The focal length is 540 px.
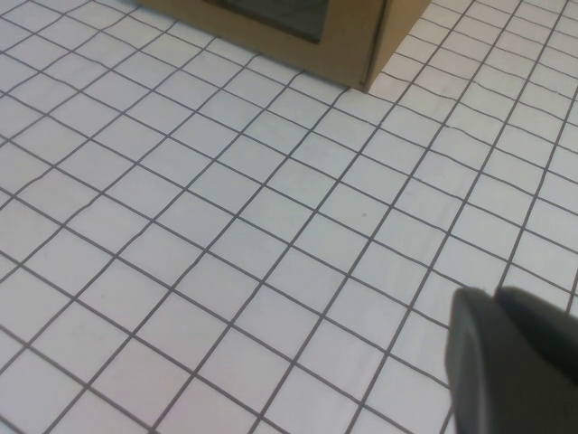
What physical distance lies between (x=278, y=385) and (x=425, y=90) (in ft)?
1.05

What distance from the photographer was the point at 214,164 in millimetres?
435

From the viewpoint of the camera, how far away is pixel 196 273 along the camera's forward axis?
371mm

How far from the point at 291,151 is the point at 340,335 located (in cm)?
16.8

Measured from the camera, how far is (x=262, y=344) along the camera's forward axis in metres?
0.09

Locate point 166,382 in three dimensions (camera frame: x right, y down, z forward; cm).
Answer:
(-6.8, 9.4, 32.3)

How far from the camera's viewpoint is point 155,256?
377mm

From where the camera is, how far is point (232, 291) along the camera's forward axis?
0.36 metres

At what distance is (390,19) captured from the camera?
1.495ft

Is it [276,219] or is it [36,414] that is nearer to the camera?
[36,414]

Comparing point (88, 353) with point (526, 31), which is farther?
point (526, 31)

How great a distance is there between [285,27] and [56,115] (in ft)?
0.69

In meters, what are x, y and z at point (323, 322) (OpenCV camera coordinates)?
(0.027, 0.065, 0.357)

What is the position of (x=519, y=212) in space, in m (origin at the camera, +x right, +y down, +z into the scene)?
(0.186, -0.009, 0.431)

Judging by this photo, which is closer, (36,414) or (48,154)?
(36,414)

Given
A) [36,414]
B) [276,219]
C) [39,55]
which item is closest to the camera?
[36,414]

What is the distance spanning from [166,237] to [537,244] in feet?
0.90

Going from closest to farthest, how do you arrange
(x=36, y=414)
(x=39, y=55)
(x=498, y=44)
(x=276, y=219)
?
1. (x=36, y=414)
2. (x=276, y=219)
3. (x=39, y=55)
4. (x=498, y=44)

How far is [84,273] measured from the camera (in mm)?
365

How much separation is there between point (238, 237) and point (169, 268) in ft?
0.18

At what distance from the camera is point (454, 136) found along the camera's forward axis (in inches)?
18.85

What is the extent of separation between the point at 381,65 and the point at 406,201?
151 millimetres

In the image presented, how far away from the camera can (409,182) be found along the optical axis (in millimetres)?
441
